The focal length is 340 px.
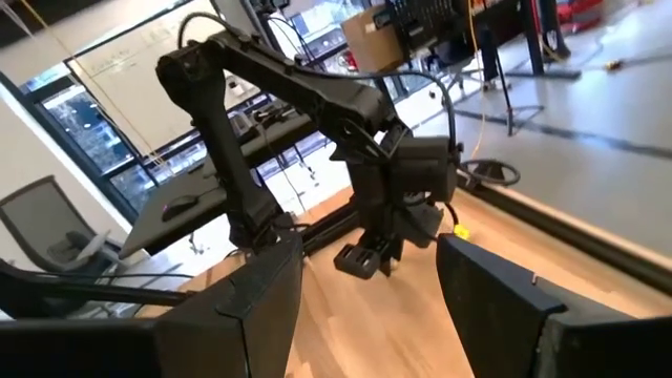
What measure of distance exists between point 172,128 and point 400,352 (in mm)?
3122

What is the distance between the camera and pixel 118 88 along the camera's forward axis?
2.785 metres

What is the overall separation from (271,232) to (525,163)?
1.885m

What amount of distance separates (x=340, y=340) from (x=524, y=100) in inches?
112.28

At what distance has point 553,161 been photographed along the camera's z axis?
1.935 m

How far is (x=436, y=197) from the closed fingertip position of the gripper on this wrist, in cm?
29.5

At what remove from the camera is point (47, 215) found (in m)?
2.081

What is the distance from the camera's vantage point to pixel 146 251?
1.037 m

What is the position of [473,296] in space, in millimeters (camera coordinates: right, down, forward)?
(32, 26, 82)

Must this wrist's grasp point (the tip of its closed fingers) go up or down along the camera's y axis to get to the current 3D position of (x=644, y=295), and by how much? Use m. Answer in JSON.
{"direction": "down", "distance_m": 0.090}

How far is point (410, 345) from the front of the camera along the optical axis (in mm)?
410

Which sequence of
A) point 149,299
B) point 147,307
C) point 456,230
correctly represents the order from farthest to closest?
point 147,307
point 149,299
point 456,230

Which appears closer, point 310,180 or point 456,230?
point 456,230

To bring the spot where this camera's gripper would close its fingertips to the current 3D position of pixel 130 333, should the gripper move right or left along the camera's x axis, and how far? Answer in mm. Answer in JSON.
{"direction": "left", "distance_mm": 32}

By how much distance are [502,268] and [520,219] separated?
1.563 feet

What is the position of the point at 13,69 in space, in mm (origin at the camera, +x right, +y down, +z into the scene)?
(-2694, -972, 2752)

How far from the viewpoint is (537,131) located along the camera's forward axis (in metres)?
2.267

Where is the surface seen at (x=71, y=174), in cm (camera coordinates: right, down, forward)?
(-241.5, -12.4, 299.7)

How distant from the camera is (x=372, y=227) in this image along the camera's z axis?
17.95 inches

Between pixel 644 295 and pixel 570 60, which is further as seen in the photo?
pixel 570 60

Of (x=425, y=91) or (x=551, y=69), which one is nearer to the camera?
(x=551, y=69)

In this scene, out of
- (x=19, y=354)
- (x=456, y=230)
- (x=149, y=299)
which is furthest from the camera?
(x=149, y=299)

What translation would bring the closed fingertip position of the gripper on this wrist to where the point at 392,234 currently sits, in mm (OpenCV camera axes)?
(57, 44, 350)

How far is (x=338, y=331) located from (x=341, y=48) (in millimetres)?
3401

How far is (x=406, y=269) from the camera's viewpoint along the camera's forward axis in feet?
1.705

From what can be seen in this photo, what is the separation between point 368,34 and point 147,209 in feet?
5.421

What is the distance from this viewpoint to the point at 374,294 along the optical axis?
19.90 inches
